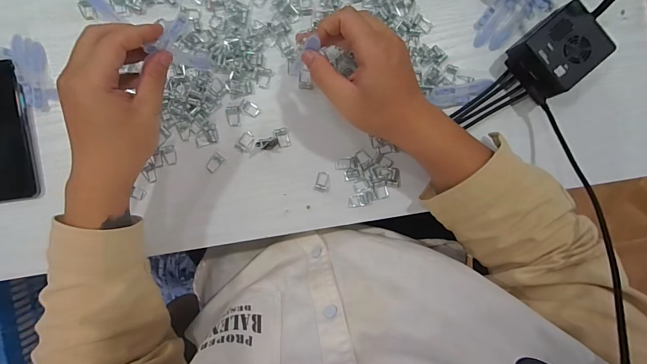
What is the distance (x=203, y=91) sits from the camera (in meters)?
0.40

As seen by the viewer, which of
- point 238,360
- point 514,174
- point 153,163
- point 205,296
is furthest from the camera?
point 205,296

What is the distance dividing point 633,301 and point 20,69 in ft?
2.27

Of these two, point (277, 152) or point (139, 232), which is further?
point (277, 152)

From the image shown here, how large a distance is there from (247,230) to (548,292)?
33.4 centimetres

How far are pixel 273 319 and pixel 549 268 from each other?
295mm

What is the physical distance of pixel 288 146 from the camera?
40.7 cm

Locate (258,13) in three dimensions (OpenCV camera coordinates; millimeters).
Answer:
(-77, -200, 396)

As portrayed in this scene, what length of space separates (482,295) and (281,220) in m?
0.23

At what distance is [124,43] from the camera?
283 millimetres

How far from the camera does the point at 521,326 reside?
28.5 cm

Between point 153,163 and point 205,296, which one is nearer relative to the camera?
point 153,163

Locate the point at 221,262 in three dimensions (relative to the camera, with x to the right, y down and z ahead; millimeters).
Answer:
(-156, 123, 511)

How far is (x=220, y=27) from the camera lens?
0.40 m

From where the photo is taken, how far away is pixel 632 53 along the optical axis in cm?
40.4

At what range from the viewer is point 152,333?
1.191 feet

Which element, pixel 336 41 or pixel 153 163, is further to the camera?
pixel 153 163

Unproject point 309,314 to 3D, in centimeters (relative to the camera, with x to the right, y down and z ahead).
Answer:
(-1.6, 14.7, 37.0)

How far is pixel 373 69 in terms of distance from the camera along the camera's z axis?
29.7 cm

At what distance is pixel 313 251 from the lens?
45.6 cm

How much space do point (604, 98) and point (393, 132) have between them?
29.9cm

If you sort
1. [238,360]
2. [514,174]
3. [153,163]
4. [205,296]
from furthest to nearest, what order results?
[205,296]
[153,163]
[514,174]
[238,360]

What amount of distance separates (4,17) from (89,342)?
0.39 meters
